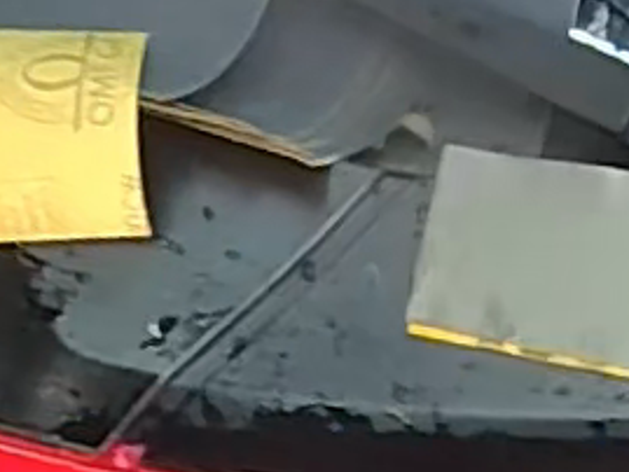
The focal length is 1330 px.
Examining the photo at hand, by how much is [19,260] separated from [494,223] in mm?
172

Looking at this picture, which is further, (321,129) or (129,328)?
(321,129)

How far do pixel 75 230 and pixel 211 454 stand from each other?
0.095m

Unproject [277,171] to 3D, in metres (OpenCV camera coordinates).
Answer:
(-0.014, -0.024, 0.499)

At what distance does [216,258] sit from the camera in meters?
0.480

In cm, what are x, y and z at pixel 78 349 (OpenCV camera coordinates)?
(-8.3, 4.0, 46.8)

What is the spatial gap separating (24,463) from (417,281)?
5.90 inches

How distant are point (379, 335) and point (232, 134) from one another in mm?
88

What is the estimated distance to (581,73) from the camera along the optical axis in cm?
50.0

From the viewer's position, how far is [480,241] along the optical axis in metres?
0.474

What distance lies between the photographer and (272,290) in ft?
1.555

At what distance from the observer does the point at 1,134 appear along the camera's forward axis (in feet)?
1.550

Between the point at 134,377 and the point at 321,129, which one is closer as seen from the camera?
the point at 134,377

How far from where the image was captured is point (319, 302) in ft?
1.545

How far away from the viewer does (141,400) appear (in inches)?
18.04

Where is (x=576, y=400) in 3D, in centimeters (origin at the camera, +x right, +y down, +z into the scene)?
(8.5, 5.4, 45.2)

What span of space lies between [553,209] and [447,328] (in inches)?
2.20

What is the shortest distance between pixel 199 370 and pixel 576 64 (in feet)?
0.588

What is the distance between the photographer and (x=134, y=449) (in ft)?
1.495

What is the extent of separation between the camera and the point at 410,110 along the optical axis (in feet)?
1.745

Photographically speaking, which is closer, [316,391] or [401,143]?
[316,391]
